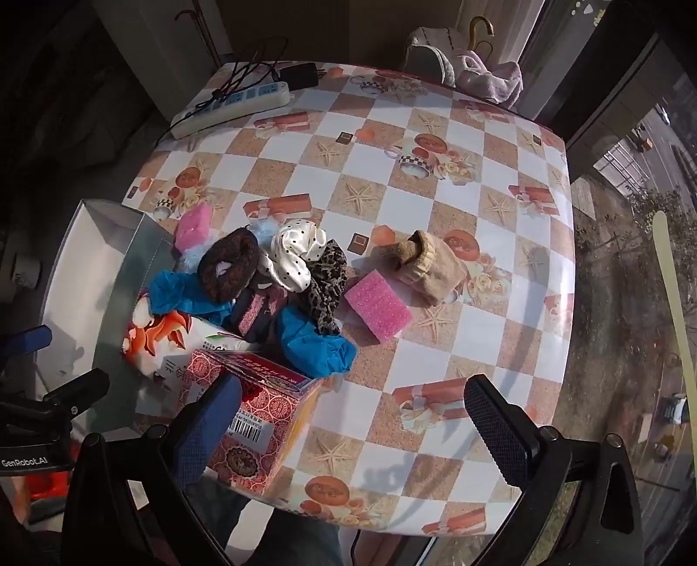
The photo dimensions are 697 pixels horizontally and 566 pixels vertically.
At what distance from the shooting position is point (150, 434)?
0.198 ft

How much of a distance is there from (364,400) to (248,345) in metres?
0.142

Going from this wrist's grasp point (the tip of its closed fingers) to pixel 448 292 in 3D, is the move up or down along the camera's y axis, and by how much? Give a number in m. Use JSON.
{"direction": "up", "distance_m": 0.043}

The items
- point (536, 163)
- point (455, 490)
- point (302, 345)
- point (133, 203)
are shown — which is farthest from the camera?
point (536, 163)

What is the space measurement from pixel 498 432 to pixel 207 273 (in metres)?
0.245

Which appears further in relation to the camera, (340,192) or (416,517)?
(340,192)

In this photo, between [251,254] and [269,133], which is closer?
[251,254]

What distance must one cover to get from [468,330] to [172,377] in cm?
34.2

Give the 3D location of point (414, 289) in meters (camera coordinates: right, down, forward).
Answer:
(0.074, -0.010, 0.309)

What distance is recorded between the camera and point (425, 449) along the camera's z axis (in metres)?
0.275

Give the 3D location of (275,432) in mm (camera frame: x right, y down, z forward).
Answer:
(-44, 79, 138)

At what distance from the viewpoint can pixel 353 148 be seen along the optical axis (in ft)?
1.222

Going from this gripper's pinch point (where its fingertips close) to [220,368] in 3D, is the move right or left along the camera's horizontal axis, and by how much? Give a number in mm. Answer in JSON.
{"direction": "left", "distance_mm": 81}

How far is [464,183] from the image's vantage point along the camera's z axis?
1.204ft

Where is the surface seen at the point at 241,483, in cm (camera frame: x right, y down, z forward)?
(-6.9, 11.7, 12.9)

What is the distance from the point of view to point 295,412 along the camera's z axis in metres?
0.147

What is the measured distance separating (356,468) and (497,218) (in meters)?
0.395

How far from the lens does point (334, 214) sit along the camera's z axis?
343 mm

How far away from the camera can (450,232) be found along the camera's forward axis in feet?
1.128

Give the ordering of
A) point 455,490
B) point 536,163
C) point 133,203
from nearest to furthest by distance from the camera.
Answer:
point 455,490 → point 133,203 → point 536,163

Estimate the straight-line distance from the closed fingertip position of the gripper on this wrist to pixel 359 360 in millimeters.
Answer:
174

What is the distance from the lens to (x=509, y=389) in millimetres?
294

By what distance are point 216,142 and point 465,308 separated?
479 millimetres

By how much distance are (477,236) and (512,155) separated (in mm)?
228

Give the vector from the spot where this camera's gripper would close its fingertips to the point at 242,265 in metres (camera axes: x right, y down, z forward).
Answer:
(-0.100, -0.066, 0.102)

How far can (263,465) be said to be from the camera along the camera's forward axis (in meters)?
0.133

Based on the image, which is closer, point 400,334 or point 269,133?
point 400,334
